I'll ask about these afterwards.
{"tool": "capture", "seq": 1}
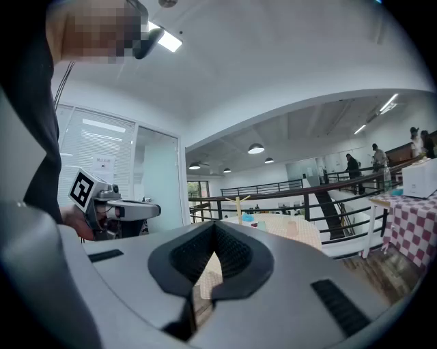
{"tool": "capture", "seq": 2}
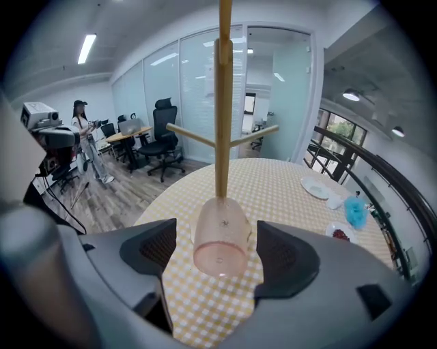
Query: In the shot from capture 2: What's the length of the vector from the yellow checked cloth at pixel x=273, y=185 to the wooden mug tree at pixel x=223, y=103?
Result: Approximately 0.38 metres
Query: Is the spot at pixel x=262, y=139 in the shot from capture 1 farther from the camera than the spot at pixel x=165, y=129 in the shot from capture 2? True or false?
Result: True
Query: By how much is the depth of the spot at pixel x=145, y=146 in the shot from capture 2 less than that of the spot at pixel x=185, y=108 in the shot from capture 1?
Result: 0.92 metres
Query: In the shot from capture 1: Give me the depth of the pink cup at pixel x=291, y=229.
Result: Approximately 0.57 metres
